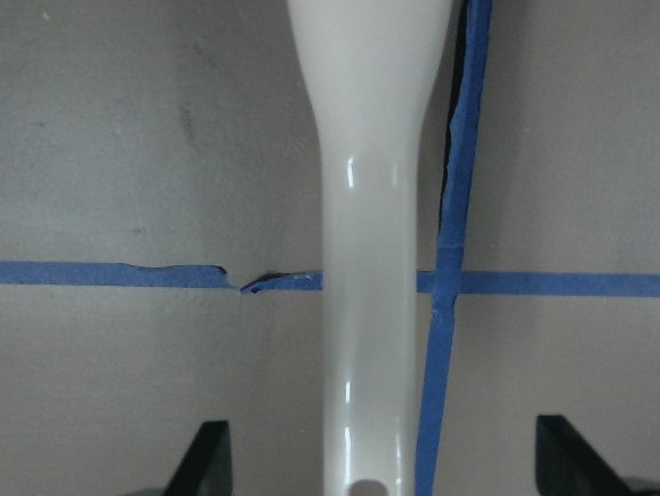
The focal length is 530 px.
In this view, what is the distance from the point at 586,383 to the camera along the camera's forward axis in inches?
8.64

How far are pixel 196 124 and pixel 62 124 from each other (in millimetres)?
46

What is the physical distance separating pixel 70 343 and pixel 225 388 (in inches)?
2.60

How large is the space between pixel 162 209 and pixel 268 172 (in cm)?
4.2

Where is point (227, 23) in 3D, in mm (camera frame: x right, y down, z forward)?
(-32, -70, 165)

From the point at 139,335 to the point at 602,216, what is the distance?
183mm

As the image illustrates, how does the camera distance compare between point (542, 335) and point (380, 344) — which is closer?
point (380, 344)

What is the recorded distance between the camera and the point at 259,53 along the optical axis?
169 mm

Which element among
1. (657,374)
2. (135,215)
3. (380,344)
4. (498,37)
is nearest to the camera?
(380,344)

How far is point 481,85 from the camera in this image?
6.67 inches

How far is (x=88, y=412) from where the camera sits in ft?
0.772

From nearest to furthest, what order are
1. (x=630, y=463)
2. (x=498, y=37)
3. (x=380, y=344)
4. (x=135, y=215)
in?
(x=380, y=344) < (x=498, y=37) < (x=135, y=215) < (x=630, y=463)

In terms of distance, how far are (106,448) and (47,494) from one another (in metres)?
0.046

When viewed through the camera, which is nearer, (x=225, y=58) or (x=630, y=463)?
(x=225, y=58)

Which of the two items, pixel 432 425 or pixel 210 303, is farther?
pixel 432 425

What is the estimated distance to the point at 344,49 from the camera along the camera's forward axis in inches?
4.50

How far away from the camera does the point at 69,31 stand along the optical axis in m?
0.168

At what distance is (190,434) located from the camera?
239 mm

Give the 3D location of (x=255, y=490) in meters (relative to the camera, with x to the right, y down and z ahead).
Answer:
(-0.035, 0.115, 0.253)

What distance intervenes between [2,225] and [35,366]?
0.211ft

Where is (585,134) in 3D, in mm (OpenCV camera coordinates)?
(85, -38, 175)

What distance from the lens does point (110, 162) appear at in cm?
18.6

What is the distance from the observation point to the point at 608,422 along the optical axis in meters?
0.228
